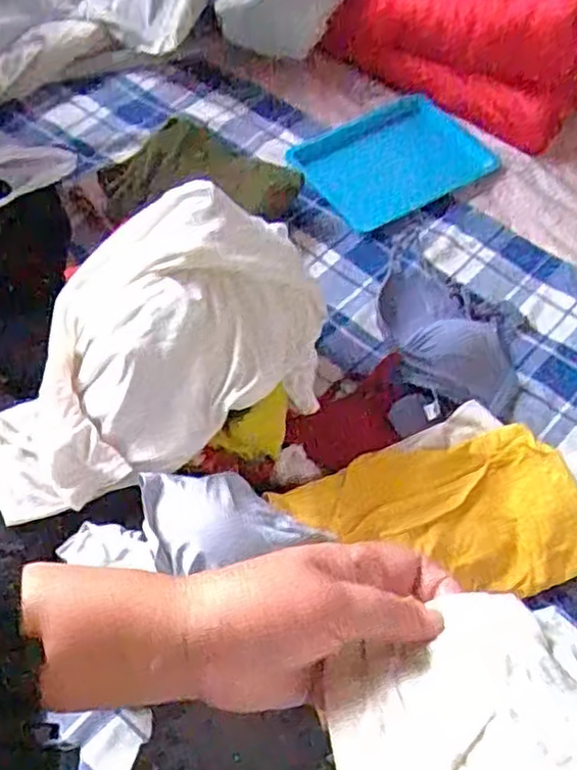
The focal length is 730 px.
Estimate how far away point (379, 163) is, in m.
1.081
